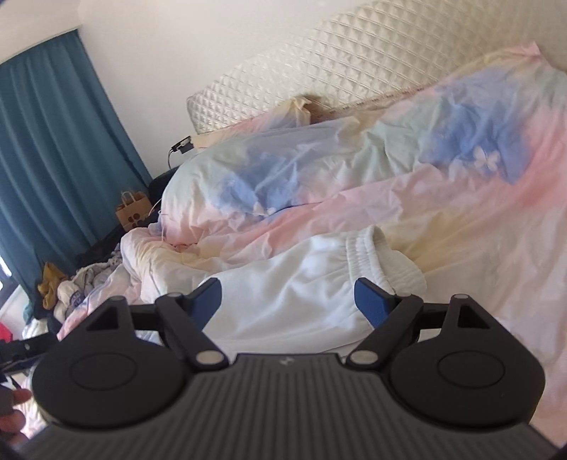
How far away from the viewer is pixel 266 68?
0.938 m

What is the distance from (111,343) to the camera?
2.06 inches

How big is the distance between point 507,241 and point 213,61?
1.330m

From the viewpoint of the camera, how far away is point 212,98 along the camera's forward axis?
113.9 centimetres

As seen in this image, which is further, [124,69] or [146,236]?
[124,69]

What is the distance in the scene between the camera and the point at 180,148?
152.6cm

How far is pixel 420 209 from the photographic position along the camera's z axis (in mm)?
412

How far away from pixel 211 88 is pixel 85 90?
1425 millimetres

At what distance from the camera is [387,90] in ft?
2.607

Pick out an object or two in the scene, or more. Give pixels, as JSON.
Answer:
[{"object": "elastic ribbed waistband", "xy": [369, 262]}]

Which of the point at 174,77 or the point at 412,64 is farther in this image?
the point at 174,77

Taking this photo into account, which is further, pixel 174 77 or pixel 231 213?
pixel 174 77

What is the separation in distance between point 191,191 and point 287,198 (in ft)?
0.925

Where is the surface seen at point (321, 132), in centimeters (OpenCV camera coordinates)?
(8.9, -24.1, 68.8)

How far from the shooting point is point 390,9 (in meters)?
0.614

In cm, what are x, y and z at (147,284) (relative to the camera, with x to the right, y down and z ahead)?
(-34.3, 15.6, 56.4)

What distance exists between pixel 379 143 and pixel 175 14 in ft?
4.061

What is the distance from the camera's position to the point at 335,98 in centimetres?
90.1
